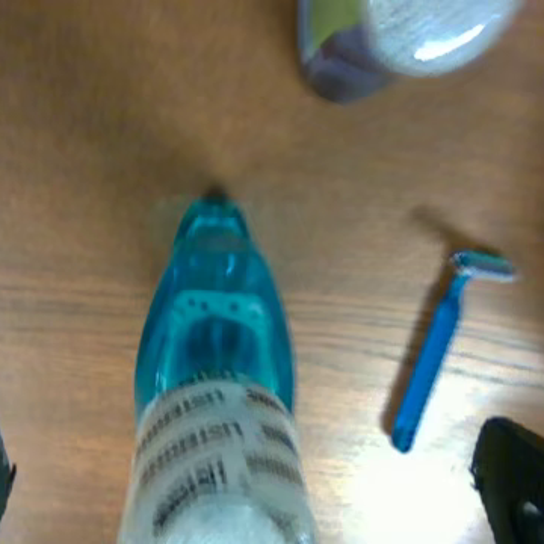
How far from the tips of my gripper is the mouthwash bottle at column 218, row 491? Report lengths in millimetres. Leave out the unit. 23
